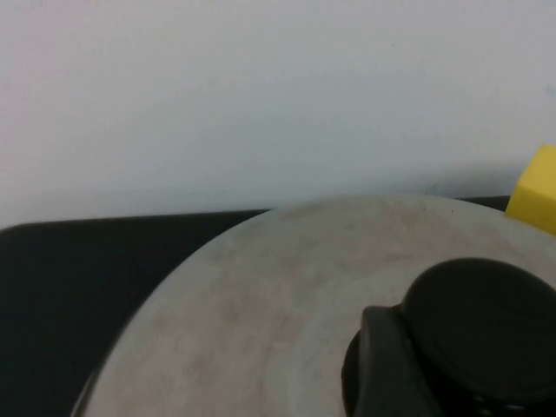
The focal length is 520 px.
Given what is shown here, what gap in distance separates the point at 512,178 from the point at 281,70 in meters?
0.141

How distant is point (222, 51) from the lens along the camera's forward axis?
0.233 meters

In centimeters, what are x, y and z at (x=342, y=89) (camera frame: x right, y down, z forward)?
(3.2, -5.9, 24.7)

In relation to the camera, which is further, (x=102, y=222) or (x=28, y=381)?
(x=102, y=222)

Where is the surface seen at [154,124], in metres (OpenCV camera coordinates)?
(-0.059, -0.044, 0.257)

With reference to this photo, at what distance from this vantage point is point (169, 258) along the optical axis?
26.8 centimetres

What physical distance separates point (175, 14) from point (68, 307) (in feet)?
0.465

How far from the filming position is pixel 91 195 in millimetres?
287

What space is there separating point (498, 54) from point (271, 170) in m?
0.119

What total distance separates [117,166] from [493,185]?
20.1 cm

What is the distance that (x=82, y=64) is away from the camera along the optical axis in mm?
238

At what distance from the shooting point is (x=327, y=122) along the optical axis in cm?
25.8

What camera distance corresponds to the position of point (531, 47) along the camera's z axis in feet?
0.774

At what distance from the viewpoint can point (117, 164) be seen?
0.891 feet

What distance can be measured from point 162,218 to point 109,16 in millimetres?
110

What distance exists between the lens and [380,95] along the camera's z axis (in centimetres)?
25.0

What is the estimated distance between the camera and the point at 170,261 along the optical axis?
0.267 metres

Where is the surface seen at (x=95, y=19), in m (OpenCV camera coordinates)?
(-0.076, -0.083, 0.224)

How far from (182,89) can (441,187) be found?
5.78 inches
